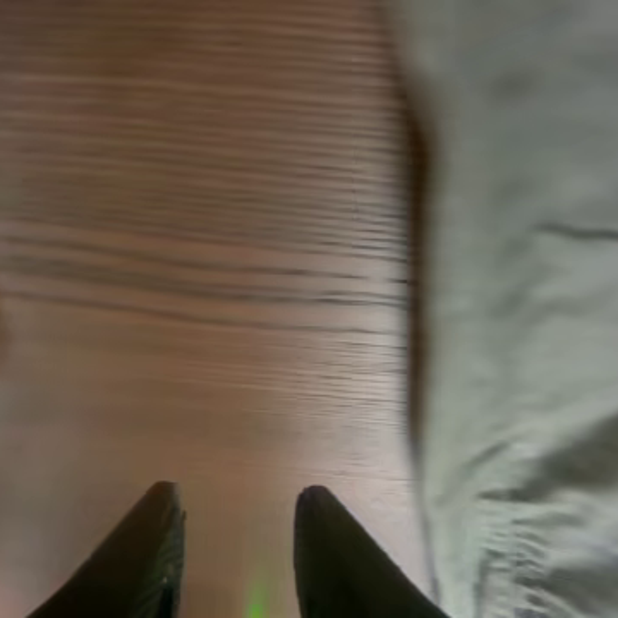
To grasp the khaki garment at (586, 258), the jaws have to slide right.
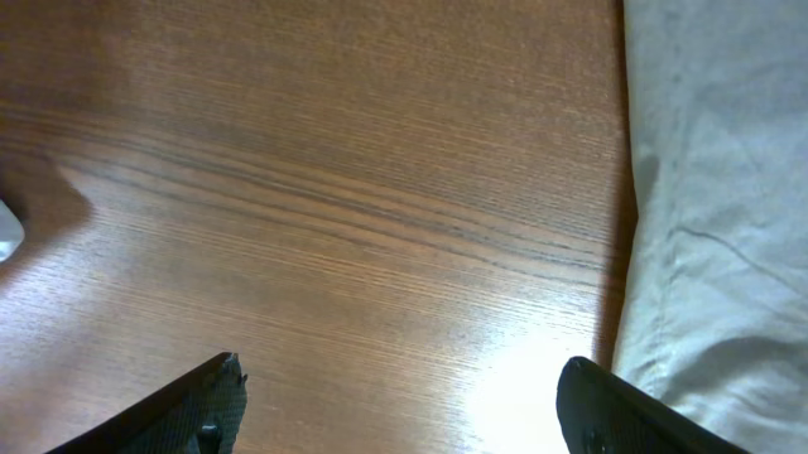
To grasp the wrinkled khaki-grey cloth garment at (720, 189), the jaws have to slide right.
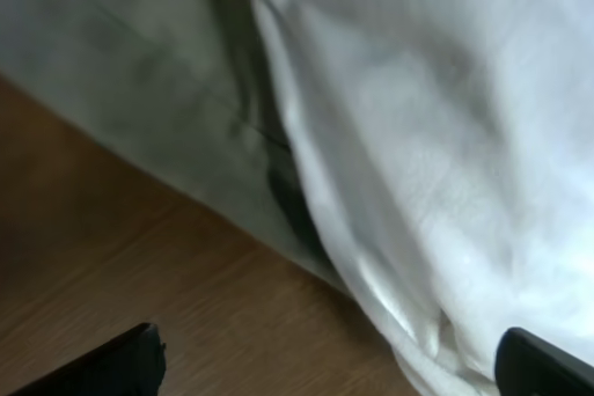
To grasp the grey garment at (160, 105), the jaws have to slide left.
